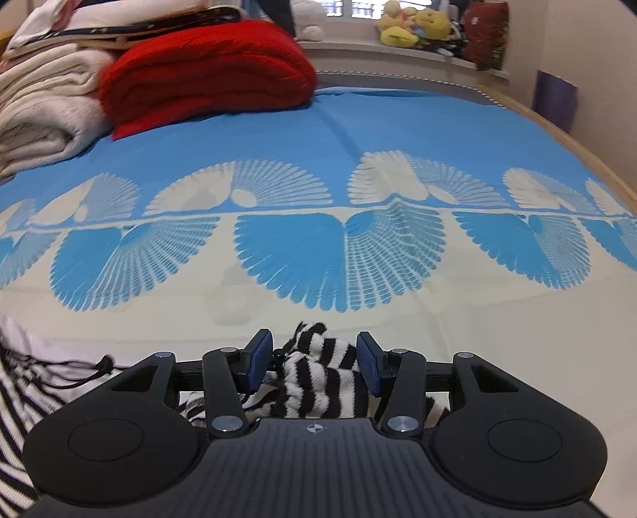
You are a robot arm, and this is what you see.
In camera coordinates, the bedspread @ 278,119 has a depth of 641 mm.
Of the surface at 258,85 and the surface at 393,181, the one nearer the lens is the surface at 393,181.
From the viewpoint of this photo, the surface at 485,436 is 48 mm away.
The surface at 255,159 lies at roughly 491 mm from the camera.
